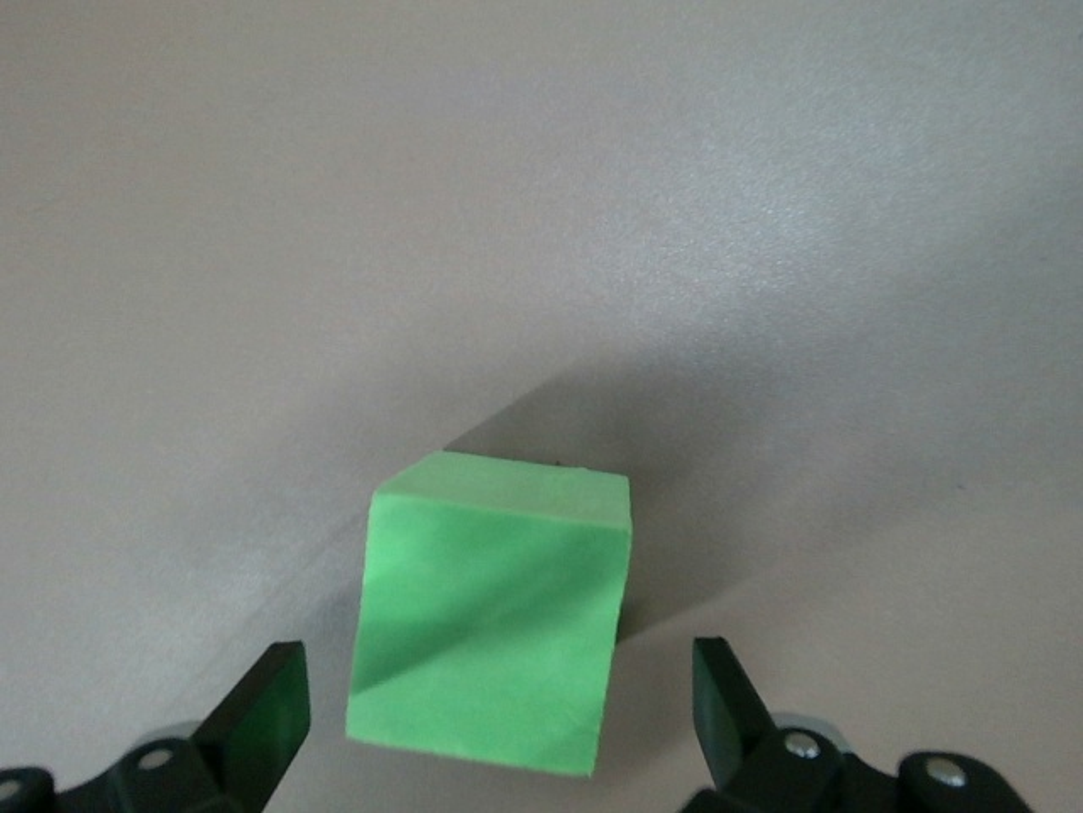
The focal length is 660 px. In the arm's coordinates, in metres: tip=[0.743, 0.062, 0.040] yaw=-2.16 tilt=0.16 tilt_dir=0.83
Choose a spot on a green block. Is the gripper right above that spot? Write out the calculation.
Green block: pixel (489, 612)
Where the gripper would land: (502, 647)
Error right in the picture ~ 0.000 m
Error up in the picture ~ 0.014 m
Picture right, in the arm's axes = (cos(yaw), sin(yaw)) = (cos(-2.16), sin(-2.16)) = (-0.556, -0.831)
Picture up, in the arm's axes = (-sin(yaw), cos(yaw)) = (0.831, -0.556)
Move = error right * picture right + error up * picture up = 0.000 * (-0.556, -0.831) + 0.014 * (0.831, -0.556) = (0.012, -0.008) m
Target = tip + move = (0.743, 0.062) + (0.012, -0.008) = (0.755, 0.054) m
Length of the move = sqrt(0.012**2 + (-0.008)**2) = 0.014 m
Lined up (within 0.02 m)? 0.014 < 0.02, so yes
